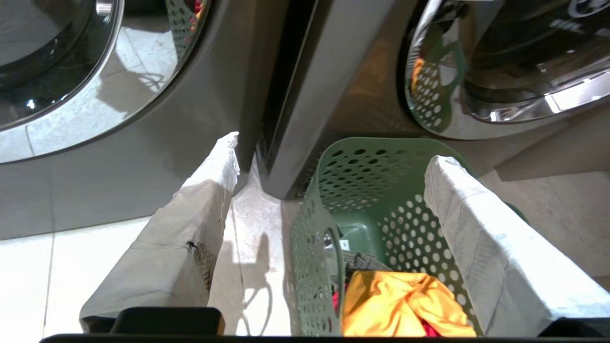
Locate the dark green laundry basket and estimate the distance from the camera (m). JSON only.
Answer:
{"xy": [362, 176], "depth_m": 0.546}

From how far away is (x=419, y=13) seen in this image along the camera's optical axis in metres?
0.27

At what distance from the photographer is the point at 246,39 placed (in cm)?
28.2

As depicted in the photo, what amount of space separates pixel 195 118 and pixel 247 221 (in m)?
0.36

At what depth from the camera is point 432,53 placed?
0.31 metres

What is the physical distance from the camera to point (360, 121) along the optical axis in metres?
0.43

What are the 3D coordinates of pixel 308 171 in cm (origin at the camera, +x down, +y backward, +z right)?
(-0.4, -55.1, 0.6)

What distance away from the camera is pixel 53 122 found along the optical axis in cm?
27.2

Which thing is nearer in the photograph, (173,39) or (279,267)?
(173,39)

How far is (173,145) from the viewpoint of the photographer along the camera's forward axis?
1.217 ft

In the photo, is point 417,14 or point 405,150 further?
point 405,150

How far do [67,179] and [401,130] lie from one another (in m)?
0.44

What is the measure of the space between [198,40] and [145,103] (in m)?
0.09

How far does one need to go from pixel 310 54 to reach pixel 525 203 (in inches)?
35.66

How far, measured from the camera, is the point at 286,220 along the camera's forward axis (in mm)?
678

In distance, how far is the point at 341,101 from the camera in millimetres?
383

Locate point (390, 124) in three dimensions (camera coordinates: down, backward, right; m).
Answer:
(-0.071, -0.438, 0.121)

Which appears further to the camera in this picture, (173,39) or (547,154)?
(547,154)
